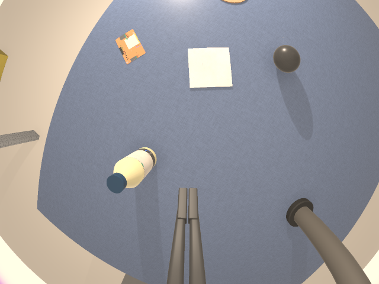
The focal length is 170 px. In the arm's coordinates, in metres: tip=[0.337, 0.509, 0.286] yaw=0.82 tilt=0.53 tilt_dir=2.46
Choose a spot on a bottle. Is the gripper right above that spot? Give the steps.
Bottle: pixel (131, 170)
Going straight down, the gripper lands at: (194, 142)
Offset right in the picture ≈ -0.100 m
Offset up in the picture ≈ -0.029 m
Picture right, in the arm's axes = (cos(yaw), sin(yaw)) = (cos(0.82), sin(0.82)) = (0.682, 0.731)
Picture up, in the arm's axes = (-sin(yaw), cos(yaw)) = (-0.731, 0.682)
Move = offset right × picture right + offset up × picture up = -0.100 × (0.682, 0.731) + (-0.029) × (-0.731, 0.682) = (-0.047, -0.093) m
Target = tip + move = (0.337, 0.509) + (-0.047, -0.093) = (0.290, 0.416) m
Distance to move = √((-0.047)² + (-0.093)²) = 0.104 m
Lined up (within 0.02 m)? 0.104 ≥ 0.02, so no
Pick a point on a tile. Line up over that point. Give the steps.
Tile: pixel (210, 67)
Going straight down, the gripper lands at: (194, 142)
Offset right in the picture ≈ 0.033 m
Offset up in the picture ≈ 0.172 m
Picture right, in the arm's axes = (cos(yaw), sin(yaw)) = (cos(0.82), sin(0.82)) = (0.682, 0.731)
Picture up, in the arm's axes = (-sin(yaw), cos(yaw)) = (-0.731, 0.682)
Move = offset right × picture right + offset up × picture up = 0.033 × (0.682, 0.731) + 0.172 × (-0.731, 0.682) = (-0.103, 0.141) m
Target = tip + move = (0.337, 0.509) + (-0.103, 0.141) = (0.234, 0.650) m
Distance to move = √((-0.103)² + 0.141²) = 0.175 m
Lined up to begin with (within 0.02 m)? 0.175 ≥ 0.02, so no
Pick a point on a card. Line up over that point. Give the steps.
Card: pixel (130, 46)
Going straight down, the gripper lands at: (194, 142)
Offset right in the picture ≈ -0.160 m
Offset up in the picture ≈ 0.236 m
Picture right, in the arm's axes = (cos(yaw), sin(yaw)) = (cos(0.82), sin(0.82)) = (0.682, 0.731)
Picture up, in the arm's axes = (-sin(yaw), cos(yaw)) = (-0.731, 0.682)
Move = offset right × picture right + offset up × picture up = -0.160 × (0.682, 0.731) + 0.236 × (-0.731, 0.682) = (-0.282, 0.044) m
Target = tip + move = (0.337, 0.509) + (-0.282, 0.044) = (0.055, 0.553) m
Distance to move = √((-0.282)² + 0.044²) = 0.285 m
Lined up to begin with (within 0.02 m)? 0.285 ≥ 0.02, so no
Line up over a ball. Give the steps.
Ball: pixel (287, 59)
Going straight down, the gripper lands at: (194, 142)
Offset right in the picture ≈ 0.196 m
Offset up in the picture ≈ 0.193 m
Picture right, in the arm's axes = (cos(yaw), sin(yaw)) = (cos(0.82), sin(0.82)) = (0.682, 0.731)
Picture up, in the arm's axes = (-sin(yaw), cos(yaw)) = (-0.731, 0.682)
Move = offset right × picture right + offset up × picture up = 0.196 × (0.682, 0.731) + 0.193 × (-0.731, 0.682) = (-0.007, 0.275) m
Target = tip + move = (0.337, 0.509) + (-0.007, 0.275) = (0.330, 0.784) m
Distance to move = √((-0.007)² + 0.275²) = 0.275 m
Lined up to begin with (within 0.02 m)? 0.275 ≥ 0.02, so no
